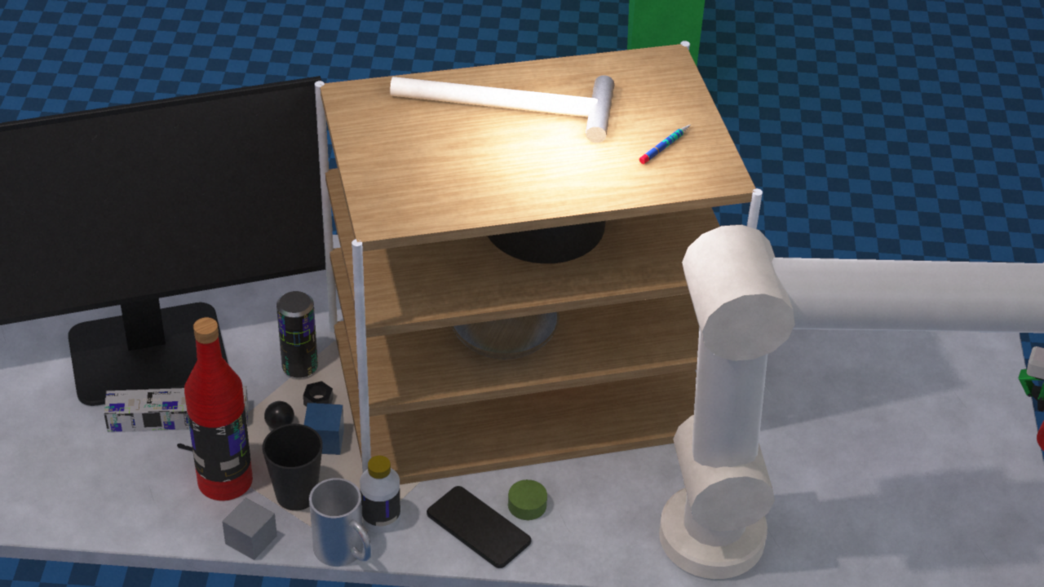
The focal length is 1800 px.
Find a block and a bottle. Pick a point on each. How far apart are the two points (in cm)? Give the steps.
Block: at (327, 425), depth ≈ 250.1 cm
Bottle: at (217, 420), depth ≈ 234.9 cm
Difference across the image ≈ 12.9 cm
Depth difference = 250.1 - 234.9 = 15.2 cm
Distance = √(difference across the image² + depth difference²) = √(12.9² + 15.2²) = 19.9 cm
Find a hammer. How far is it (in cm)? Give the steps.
Position in the image: (519, 99)
Edge pixels: (402, 77), (609, 110)
Apparent size = √((609 - 402)² + (110 - 77)²) = 210 px
Physical size ≈ 27.7 cm
Depth = focal length · physical size / apparent size = 1800 · 27.7 / 210 = 237.4 cm
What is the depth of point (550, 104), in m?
2.340
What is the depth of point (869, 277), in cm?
210.7
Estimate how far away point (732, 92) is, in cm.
465.0
